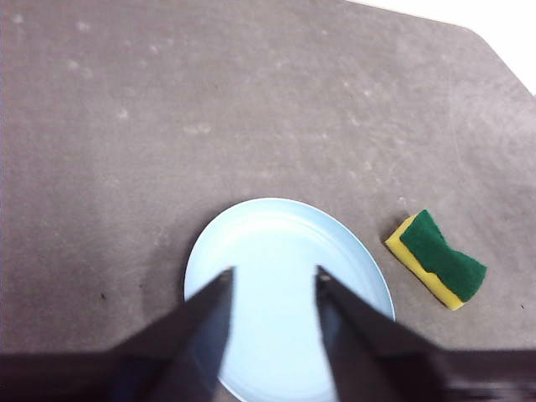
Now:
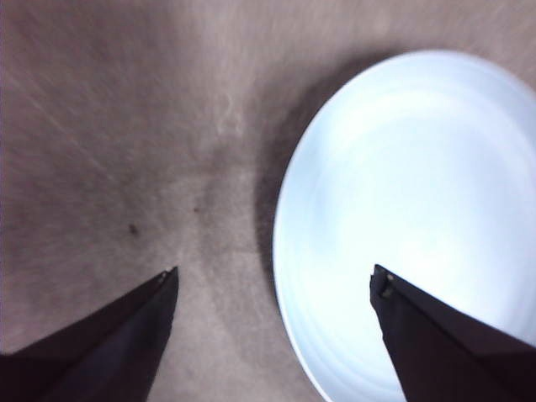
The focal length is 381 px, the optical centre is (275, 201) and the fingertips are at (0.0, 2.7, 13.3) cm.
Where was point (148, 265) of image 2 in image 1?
[111, 316]
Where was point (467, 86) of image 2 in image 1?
[296, 214]
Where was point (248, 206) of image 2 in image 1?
[172, 283]
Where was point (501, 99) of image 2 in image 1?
[319, 221]
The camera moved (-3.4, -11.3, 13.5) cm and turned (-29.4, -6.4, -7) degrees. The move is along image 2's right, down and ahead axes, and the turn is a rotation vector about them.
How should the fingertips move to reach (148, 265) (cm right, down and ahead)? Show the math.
Same point in image 1: (111, 316)
Lens distortion: small
With the camera's turn undone = (111, 316) rotated by (29.4, 6.4, 7) degrees = (161, 98)
Parallax in y = 98 − 265 = -167 px
Pixels from centre = 98 − 201 = -103 px
Depth = (focal length × move down − pixels from centre × move ahead) ÷ parallax = (381 × (-11.3) − (-103) × 13.5) ÷ (-167) = (-4305.3 − (-1390.5)) ÷ (-167) = -2914.8 ÷ (-167) = 17.5 cm
Right of the camera = (x − centre x) × depth ÷ focal length = (148 − 275) × 17.5 ÷ 381 = -5.8 cm
Down from the camera = (y − centre y) × depth ÷ focal length = (265 − 201) × 17.5 ÷ 381 = 2.9 cm
Offset = (right, down, depth) − fingertips = (-5.8, 2.9, 17.5) − (0.0, 2.7, 13.3) = (-5.8, 0.2, 4.2) cm
Would the fingertips close on that exact spot? no
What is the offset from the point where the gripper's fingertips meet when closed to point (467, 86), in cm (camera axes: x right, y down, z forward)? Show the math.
Same point in image 1: (296, 214)
Lens distortion: small
With the camera's turn undone = (296, 214) rotated by (29.4, 6.4, 7) degrees = (357, 8)
Parallax in x = 357 − 467 = -110 px
Pixels from centre = 357 − 275 = 82 px
Depth = (focal length × move right − pixels from centre × move ahead) ÷ parallax = (381 × (-3.4) − 82 × 13.5) ÷ (-110) = (-1295.4 − 1107) ÷ (-110) = -2402.4 ÷ (-110) = 21.8 cm
Right of the camera = (x − centre x) × depth ÷ focal length = (467 − 275) × 21.8 ÷ 381 = 11.0 cm
Down from the camera = (y − centre y) × depth ÷ focal length = (86 − 201) × 21.8 ÷ 381 = -6.6 cm
Offset = (right, down, depth) − fingertips = (11.0, -6.6, 21.8) − (0.0, 2.7, 13.3) = (11.0, -9.3, 8.5) cm
Would the fingertips close on that exact spot? no
